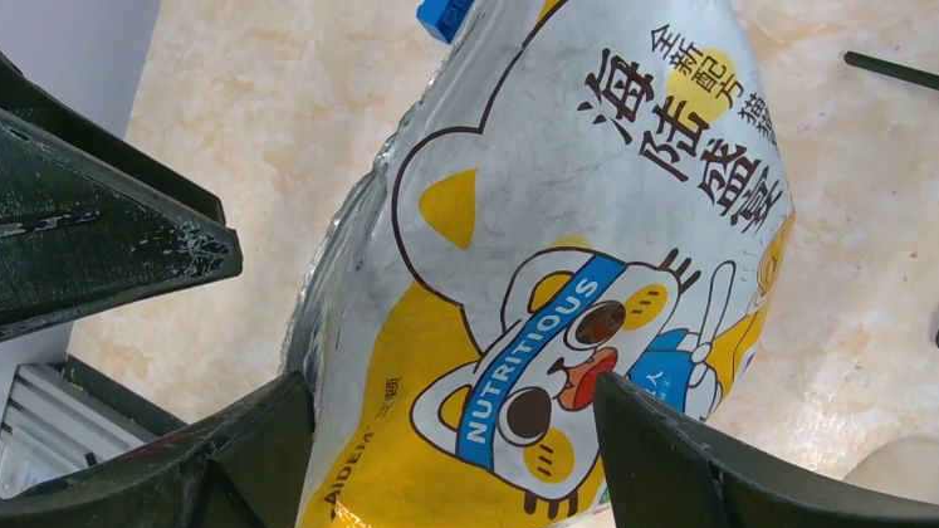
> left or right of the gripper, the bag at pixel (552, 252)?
right
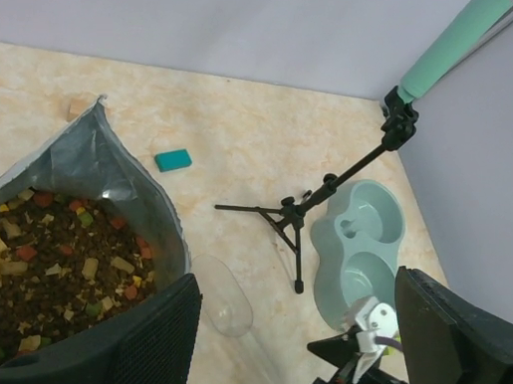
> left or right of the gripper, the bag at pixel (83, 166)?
left
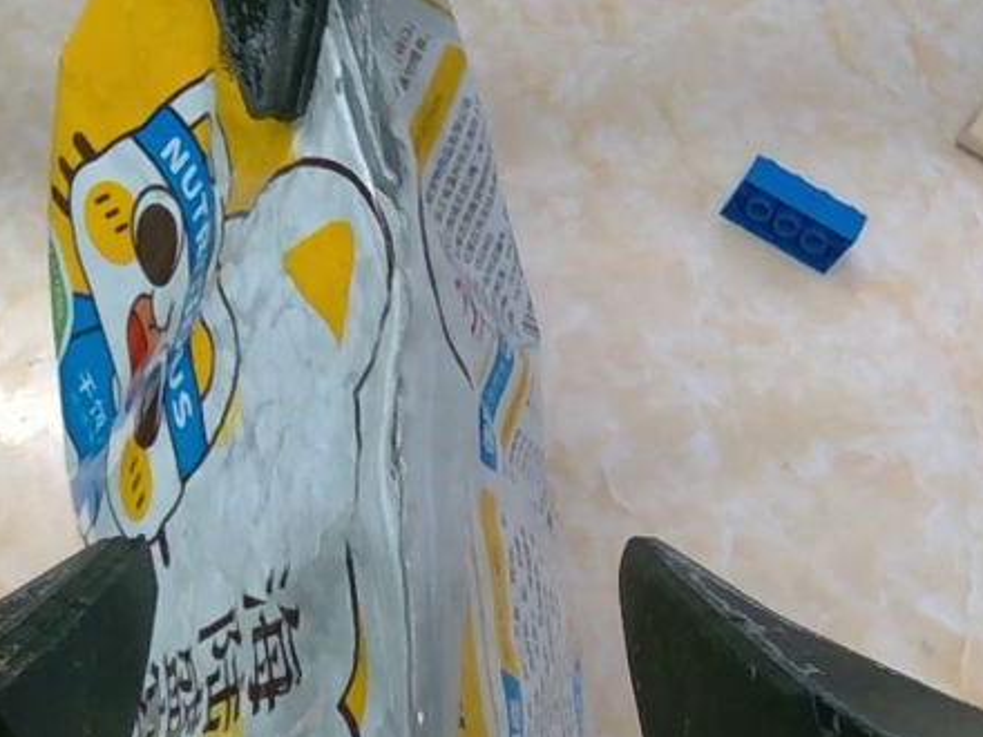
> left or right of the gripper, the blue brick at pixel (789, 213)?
right
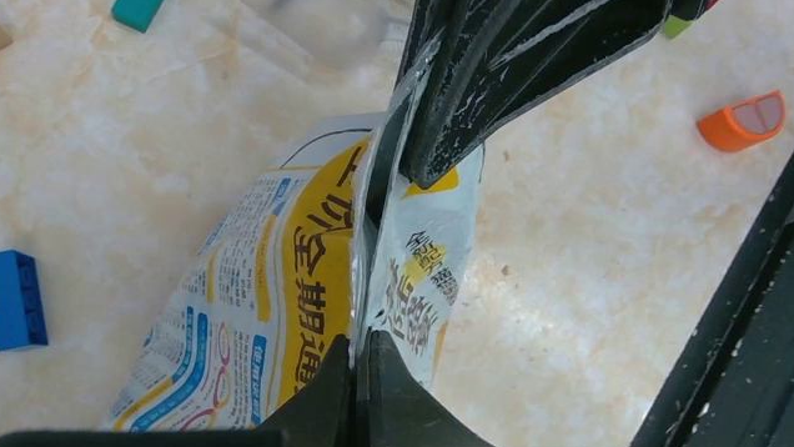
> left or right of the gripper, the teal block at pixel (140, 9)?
left
